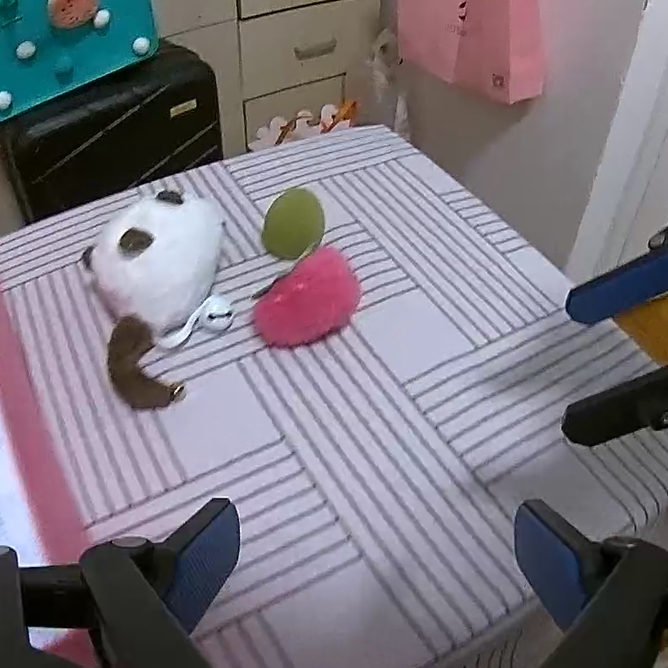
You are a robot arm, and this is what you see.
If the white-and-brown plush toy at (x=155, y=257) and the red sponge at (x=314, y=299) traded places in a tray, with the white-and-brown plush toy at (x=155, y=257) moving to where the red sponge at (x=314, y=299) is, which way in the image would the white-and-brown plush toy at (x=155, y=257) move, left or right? right
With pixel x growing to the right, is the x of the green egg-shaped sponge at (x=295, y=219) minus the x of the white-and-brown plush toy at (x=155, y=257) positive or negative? positive
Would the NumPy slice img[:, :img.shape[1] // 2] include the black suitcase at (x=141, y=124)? yes
